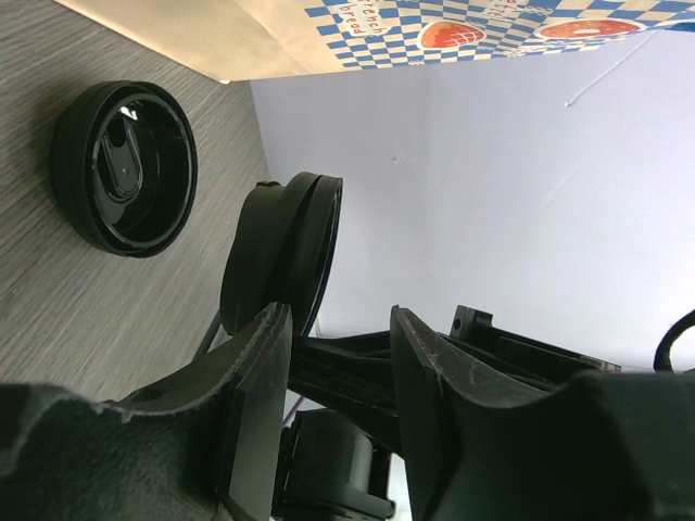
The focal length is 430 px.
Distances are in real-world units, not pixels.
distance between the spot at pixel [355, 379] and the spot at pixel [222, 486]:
101 mm.
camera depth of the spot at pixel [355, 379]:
167 mm.
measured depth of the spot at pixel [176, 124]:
235 mm.
